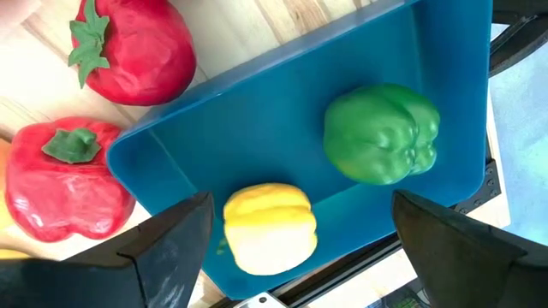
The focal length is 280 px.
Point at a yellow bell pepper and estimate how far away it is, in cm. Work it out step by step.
Position in the image: (269, 216)
Edge pixels: (257, 185), (284, 271)
Size in pixels = √((284 - 257)² + (271 - 185)²) = 90 px
True size ≈ 7.7 cm
Depth = focal length · true size / size in pixels = 280 · 7.7 / 90 = 24.0 cm
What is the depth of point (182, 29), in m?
0.158
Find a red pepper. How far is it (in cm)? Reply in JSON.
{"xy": [67, 199], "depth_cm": 17.3}
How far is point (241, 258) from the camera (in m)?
0.230
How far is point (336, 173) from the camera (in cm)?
28.6
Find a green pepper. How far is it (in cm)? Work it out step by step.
Position in the image: (381, 118)
Edge pixels: (325, 131), (436, 136)
Size in pixels = √((436 - 325)² + (136 - 131)²) = 111 px
True size ≈ 7.9 cm
Depth = focal length · true size / size in pixels = 280 · 7.9 / 111 = 19.9 cm
